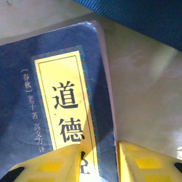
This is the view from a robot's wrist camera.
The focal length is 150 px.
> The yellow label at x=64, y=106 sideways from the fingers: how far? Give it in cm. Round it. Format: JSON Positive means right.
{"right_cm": -2}
